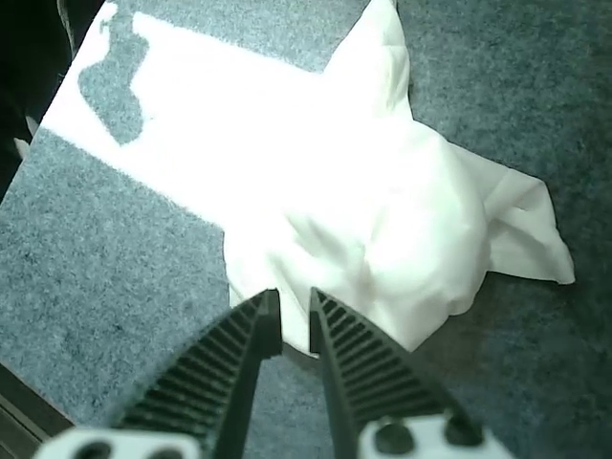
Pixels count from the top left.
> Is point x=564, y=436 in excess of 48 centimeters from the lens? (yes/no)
no
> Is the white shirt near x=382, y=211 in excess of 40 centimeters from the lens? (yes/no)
no
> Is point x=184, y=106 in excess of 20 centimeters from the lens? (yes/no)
yes
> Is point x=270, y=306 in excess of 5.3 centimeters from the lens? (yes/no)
yes
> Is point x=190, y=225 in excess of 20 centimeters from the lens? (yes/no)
yes
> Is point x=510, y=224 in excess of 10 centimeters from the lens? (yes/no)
yes
